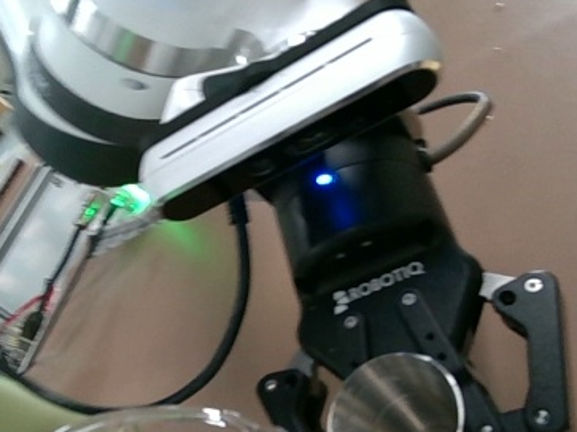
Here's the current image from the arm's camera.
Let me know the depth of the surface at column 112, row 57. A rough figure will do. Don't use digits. two hundred eighty-four millimetres
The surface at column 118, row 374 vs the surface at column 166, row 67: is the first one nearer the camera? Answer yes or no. no
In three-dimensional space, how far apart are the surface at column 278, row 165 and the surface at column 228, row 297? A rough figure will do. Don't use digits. three hundred eighty-nine millimetres
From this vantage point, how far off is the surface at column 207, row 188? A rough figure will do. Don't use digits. two hundred forty-nine millimetres
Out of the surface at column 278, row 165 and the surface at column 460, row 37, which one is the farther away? the surface at column 460, row 37
